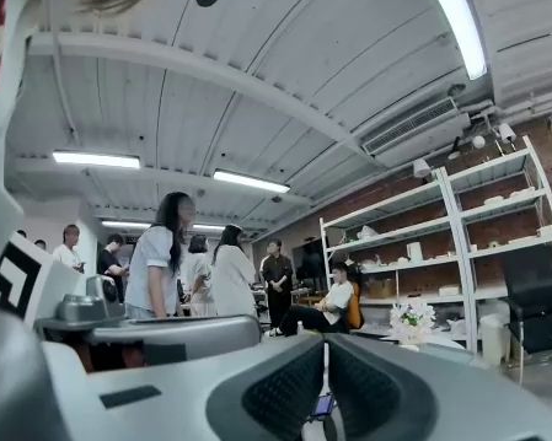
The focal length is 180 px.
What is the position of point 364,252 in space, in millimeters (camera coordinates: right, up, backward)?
(1564, -559, -3015)

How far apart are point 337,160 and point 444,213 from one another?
1947 mm

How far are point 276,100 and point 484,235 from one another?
114.18 inches

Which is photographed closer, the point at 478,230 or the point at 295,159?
the point at 478,230

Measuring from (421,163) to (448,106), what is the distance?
781mm

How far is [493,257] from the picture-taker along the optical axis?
3.994 feet

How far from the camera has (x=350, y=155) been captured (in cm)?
293.0

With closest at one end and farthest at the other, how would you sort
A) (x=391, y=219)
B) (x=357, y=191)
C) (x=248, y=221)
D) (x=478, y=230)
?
(x=478, y=230), (x=391, y=219), (x=357, y=191), (x=248, y=221)

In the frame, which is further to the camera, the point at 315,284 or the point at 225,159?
the point at 315,284

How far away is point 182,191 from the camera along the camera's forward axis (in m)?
4.004

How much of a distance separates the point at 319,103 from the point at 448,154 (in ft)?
6.425

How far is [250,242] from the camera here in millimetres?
6411

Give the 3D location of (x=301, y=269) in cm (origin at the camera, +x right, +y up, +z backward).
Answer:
(54.8, -108.5, -399.0)

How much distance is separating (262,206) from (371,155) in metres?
3.167

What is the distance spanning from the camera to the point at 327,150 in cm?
261.0

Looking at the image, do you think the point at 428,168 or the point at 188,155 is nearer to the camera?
the point at 428,168

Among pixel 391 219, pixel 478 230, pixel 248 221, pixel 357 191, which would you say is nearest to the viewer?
pixel 478 230

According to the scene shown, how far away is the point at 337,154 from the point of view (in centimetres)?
293.1

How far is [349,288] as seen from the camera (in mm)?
1981

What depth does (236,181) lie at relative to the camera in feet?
9.664

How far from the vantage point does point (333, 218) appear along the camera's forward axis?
3859mm

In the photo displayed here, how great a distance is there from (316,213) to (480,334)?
383.3 centimetres

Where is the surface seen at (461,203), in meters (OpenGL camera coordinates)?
(2.400, 0.314, -1.697)
